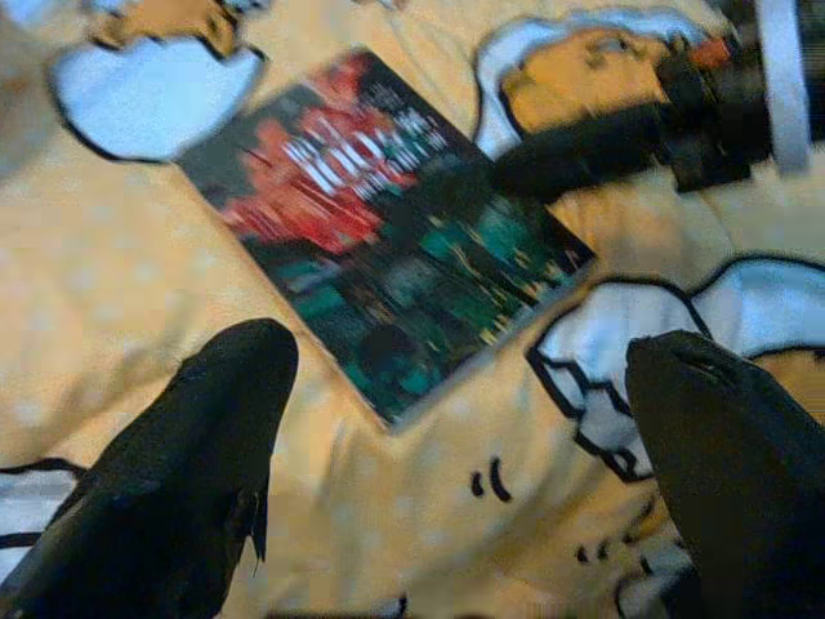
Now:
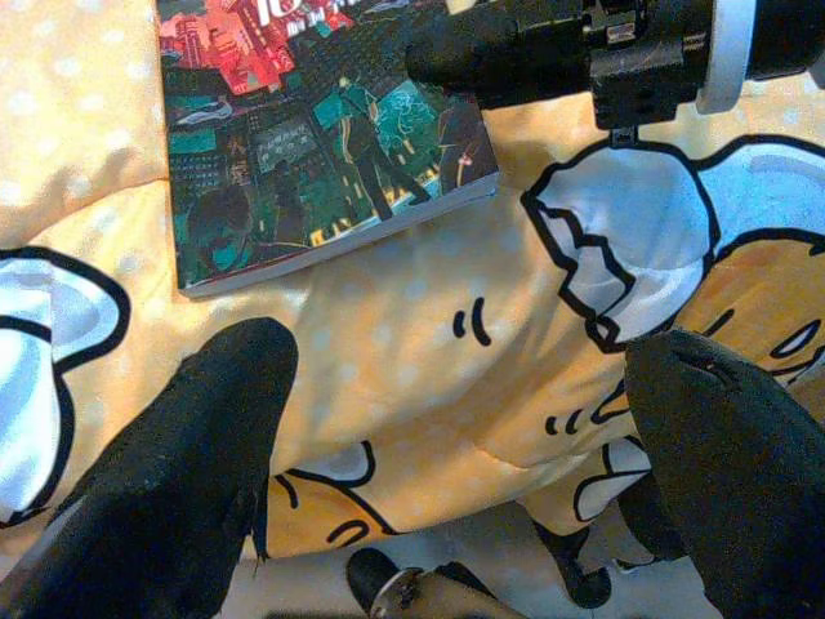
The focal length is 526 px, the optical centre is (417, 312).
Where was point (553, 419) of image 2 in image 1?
[583, 548]
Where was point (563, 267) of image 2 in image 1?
[573, 416]
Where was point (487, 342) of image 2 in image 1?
[508, 498]
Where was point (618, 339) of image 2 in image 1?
[636, 469]
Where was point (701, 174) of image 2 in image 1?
[694, 305]
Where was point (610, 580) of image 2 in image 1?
out of view
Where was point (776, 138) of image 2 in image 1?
[760, 258]
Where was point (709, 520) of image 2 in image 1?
on the gripper
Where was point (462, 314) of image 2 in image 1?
[478, 474]
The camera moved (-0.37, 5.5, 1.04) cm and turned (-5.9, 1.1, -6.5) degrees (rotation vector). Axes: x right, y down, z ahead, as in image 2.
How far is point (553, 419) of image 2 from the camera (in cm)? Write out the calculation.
Same point in image 1: (583, 548)
Lens distortion: small
Corrected for the turn = (583, 548) rotated by (5.9, -1.1, 6.5) degrees = (542, 500)
Shift in y = 500 − 419 = 81 px
Pixels from centre = 500 − 312 = 188 px
Depth = (focal length × move down − pixels from centre × move ahead) / shift = (526 × 5.5 − 188 × 1.04) / 81 = (2893 − 195.52) / 81 = 2697.48 / 81 = 33.3 cm
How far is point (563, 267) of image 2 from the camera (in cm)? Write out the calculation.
Same point in image 1: (573, 416)
Lens distortion: small
Corrected for the turn = (573, 416) rotated by (5.9, -1.1, 6.5) degrees = (550, 376)
Shift in y = 376 − 267 = 109 px
Pixels from centre = 376 − 312 = 64 px
Depth = (focal length × move down − pixels from centre × move ahead) / shift = (526 × 5.5 − 64 × 1.04) / 109 = (2893 − 66.56) / 109 = 2826.44 / 109 = 25.9 cm
